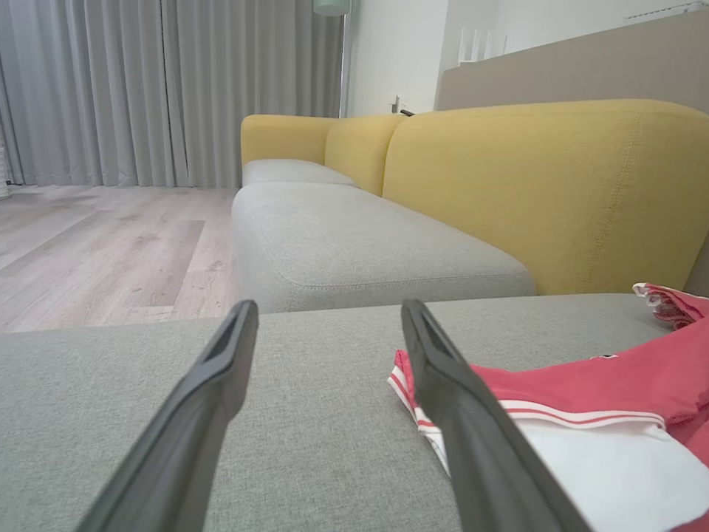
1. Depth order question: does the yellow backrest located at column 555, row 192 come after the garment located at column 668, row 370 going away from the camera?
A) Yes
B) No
A
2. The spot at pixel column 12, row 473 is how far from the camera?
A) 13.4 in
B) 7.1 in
B
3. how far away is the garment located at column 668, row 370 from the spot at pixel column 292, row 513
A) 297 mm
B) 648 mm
A
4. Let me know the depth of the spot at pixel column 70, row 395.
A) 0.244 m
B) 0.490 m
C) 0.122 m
A
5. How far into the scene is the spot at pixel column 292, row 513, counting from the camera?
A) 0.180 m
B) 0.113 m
A
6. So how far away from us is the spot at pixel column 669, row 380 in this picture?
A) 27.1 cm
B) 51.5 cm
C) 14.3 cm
A
